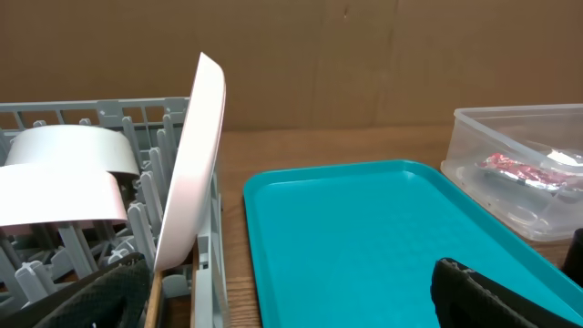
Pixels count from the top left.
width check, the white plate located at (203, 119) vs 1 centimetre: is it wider Yep
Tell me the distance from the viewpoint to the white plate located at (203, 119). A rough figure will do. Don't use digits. Eighteen centimetres
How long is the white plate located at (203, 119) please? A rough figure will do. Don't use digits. Fourteen centimetres
